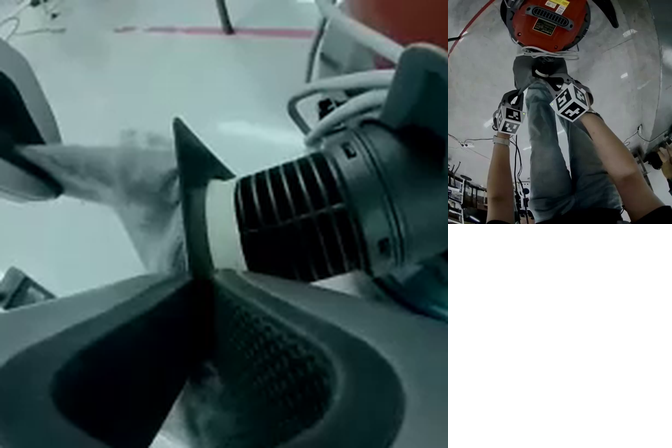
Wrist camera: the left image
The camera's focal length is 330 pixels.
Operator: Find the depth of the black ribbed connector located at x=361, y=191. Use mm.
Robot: 113 millimeters
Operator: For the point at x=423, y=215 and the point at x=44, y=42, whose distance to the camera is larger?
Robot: The point at x=44, y=42
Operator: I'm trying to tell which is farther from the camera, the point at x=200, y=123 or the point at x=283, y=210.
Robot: The point at x=200, y=123
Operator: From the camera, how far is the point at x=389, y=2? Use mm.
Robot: 105 millimeters
